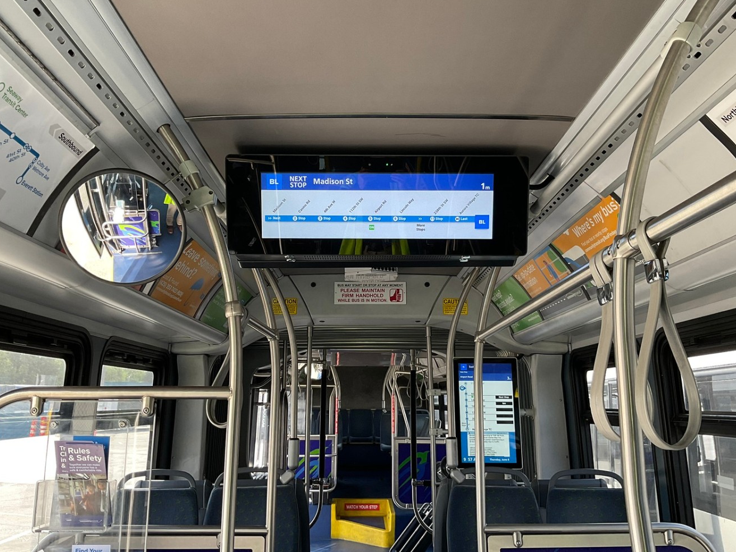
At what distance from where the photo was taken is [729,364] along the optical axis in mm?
3249

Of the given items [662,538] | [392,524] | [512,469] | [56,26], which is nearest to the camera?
[56,26]

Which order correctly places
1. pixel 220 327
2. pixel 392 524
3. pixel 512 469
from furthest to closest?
pixel 392 524, pixel 220 327, pixel 512 469

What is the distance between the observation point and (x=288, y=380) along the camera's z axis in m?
7.14

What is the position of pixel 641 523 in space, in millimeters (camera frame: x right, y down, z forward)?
(515, 466, 1076)

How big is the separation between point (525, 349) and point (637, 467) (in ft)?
15.8

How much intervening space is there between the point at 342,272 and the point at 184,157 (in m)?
3.30

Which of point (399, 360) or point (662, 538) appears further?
point (399, 360)

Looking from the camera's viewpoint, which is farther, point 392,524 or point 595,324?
point 392,524

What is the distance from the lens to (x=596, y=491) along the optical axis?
3.91m

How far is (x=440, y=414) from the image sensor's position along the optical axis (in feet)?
27.5

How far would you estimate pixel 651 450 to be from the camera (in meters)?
4.01

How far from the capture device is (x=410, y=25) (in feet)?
4.99

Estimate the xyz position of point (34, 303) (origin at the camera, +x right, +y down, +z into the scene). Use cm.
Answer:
(-189, 15, 326)

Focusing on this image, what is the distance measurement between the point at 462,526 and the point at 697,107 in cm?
270

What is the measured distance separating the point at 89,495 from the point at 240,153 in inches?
51.5

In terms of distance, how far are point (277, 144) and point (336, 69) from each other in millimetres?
566

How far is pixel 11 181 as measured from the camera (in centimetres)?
195

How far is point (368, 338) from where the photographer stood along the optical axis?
598cm

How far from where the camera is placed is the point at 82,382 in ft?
12.6

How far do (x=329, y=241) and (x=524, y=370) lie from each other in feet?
14.8

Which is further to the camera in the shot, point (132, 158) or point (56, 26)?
point (132, 158)

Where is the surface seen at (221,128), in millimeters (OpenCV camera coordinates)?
(-536, -540, 2098)
